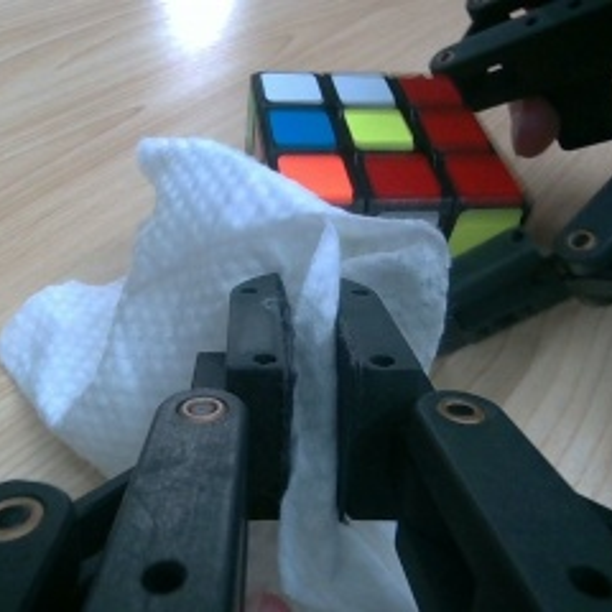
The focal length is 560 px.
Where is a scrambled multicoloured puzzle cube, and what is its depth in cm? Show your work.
Pixel: (373, 136)
Edges: (252, 85), (520, 196)
Apparent size = √((520 - 252)² + (196 - 85)²) = 290 px
Real size ≈ 6.8 cm
Depth = focal length · real size / apparent size = 560 · 6.8 / 290 = 13.1 cm
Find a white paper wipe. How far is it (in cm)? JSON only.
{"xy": [126, 363], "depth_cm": 10.9}
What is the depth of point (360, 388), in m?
0.07
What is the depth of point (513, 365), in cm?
16.2
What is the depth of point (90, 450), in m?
0.11
